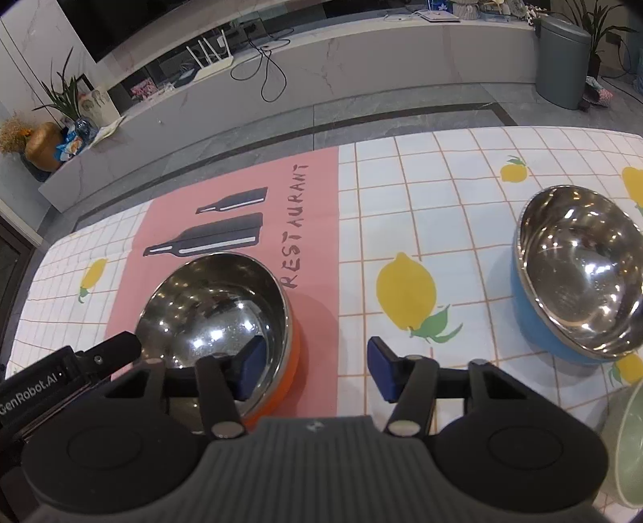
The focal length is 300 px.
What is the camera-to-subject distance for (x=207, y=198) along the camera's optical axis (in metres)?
0.363

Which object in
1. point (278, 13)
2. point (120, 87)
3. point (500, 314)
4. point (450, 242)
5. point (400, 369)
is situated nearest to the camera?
point (400, 369)

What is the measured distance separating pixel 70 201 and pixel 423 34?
92.61 inches

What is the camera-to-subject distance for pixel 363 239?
264mm

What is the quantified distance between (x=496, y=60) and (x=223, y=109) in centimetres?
124.5

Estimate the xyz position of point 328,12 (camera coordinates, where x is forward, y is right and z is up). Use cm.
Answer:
(101.7, 5.6, 119.8)

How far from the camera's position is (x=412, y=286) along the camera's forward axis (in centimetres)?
22.9

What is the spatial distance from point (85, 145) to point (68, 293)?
1.546 metres

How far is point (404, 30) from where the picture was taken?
2.844 ft

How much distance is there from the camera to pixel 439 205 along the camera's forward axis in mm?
260

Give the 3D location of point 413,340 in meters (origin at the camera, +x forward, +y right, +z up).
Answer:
(0.208, 0.070, -0.051)

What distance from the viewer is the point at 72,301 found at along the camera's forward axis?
360mm

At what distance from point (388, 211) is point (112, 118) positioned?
5.951 feet

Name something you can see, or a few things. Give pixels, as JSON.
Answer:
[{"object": "blue steel bowl", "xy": [579, 277]}, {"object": "green bowl", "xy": [627, 447]}]

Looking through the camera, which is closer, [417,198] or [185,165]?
[417,198]

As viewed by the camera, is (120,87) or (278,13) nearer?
(278,13)

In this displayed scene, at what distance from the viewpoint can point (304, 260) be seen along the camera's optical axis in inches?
10.62

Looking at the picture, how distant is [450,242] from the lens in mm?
239
